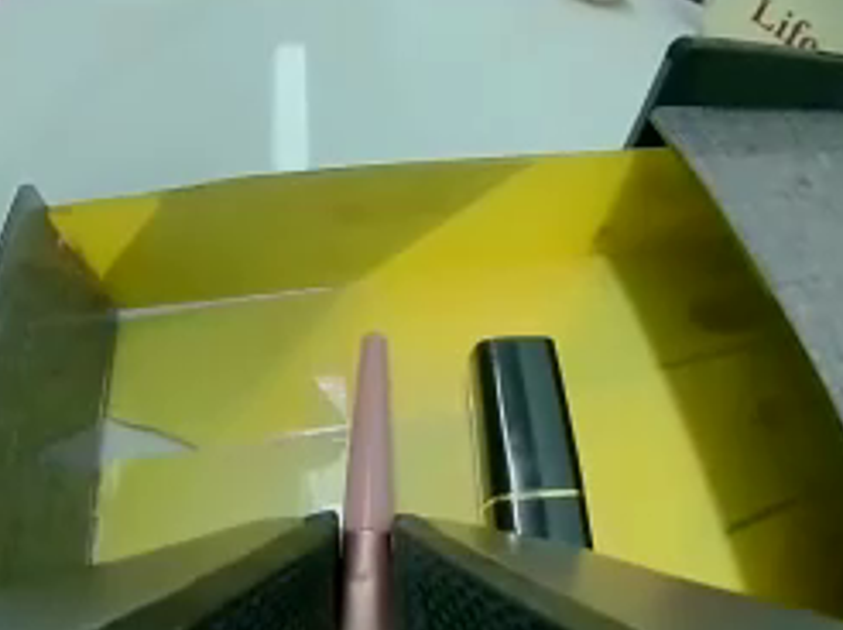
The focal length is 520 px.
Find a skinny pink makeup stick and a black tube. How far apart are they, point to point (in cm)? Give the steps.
Skinny pink makeup stick: at (368, 416), depth ~ 12.3 cm
Black tube: at (529, 429), depth ~ 10.6 cm
Difference in the image plane ~ 3.5 cm
Depth difference = 12.3 - 10.6 = 1.7 cm
Total distance = sqrt(difference in the image plane**2 + depth difference**2) = sqrt(3.5**2 + 1.7**2) = 3.9 cm
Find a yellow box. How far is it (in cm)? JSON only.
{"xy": [275, 241], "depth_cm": 13.4}
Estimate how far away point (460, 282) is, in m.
0.151
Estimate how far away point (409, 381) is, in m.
0.135
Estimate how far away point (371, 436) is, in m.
0.120
